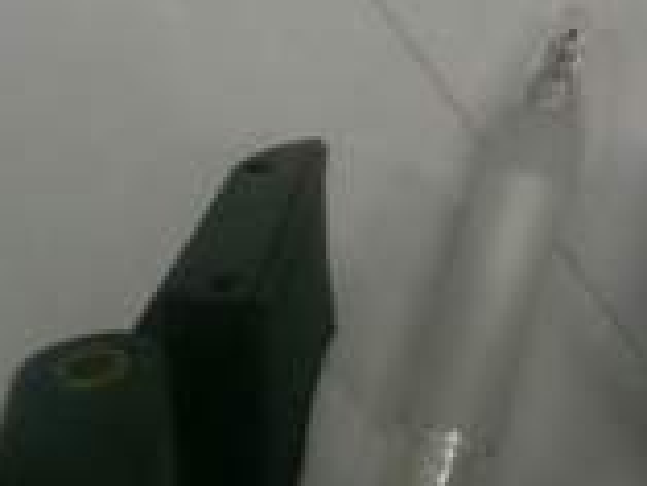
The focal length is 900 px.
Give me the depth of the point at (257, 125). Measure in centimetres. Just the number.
11.8

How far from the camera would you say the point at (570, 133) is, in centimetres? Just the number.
11.1

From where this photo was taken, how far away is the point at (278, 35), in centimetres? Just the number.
12.0

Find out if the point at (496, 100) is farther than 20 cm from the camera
No

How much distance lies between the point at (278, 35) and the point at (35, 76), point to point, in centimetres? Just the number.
3.3

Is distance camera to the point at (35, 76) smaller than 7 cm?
No

